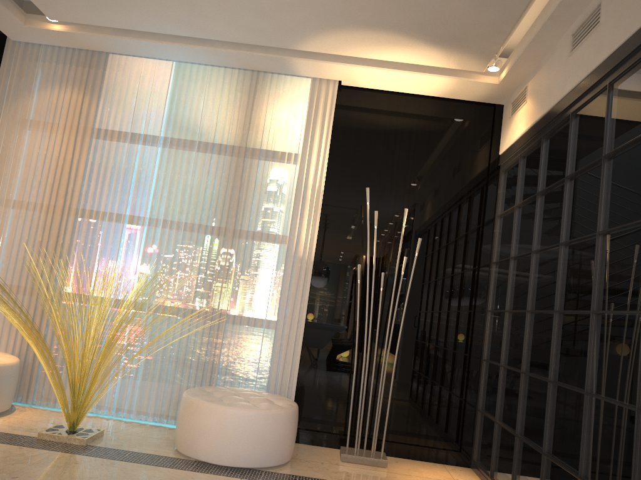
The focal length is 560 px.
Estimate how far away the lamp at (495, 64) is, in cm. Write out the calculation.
Endpoints: (499, 55), (488, 71)
True size ≈ 13.2 cm
Size in pixels = √((499 - 488)² + (71 - 55)²) = 19 px
Distance = focal length × true size / size in pixels = 560 × 13.2 / 19 = 389.1 cm
